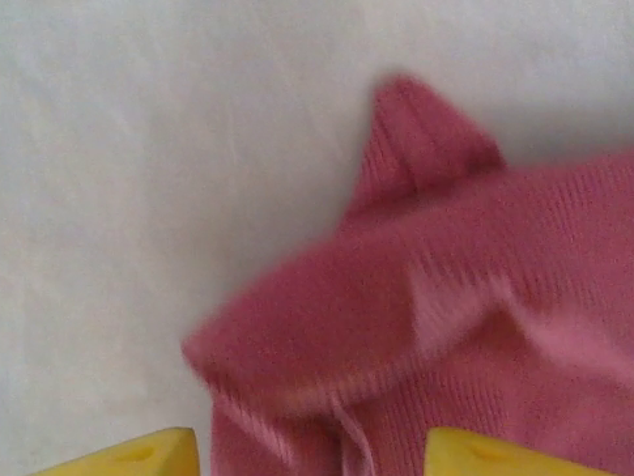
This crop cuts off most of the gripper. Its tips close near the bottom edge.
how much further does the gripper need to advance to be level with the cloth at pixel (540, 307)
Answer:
2.5 cm
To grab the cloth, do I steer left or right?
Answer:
right
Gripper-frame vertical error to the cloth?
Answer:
1.6 cm up
